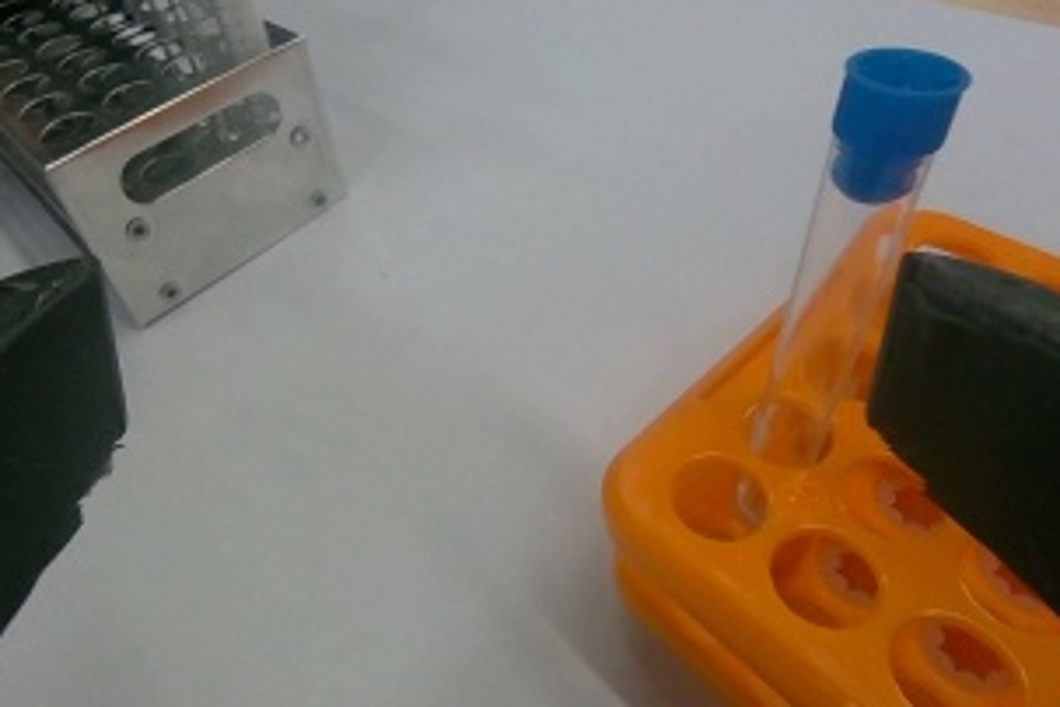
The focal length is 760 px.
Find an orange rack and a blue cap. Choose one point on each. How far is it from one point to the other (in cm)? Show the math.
Orange rack: pixel (809, 579), depth: about 13.9 cm
Blue cap: pixel (907, 85), depth: about 10.8 cm
Gap across the image: about 8.3 cm
Depth gap = 13.9 - 10.8 = 3.1 cm
Straight-line distance = sqrt(gap across the image^2 + depth gap^2) = sqrt(8.3^2 + 3.1^2) = 8.9 cm
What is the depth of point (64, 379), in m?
0.072
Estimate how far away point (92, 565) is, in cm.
21.9
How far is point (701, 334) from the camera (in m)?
0.242
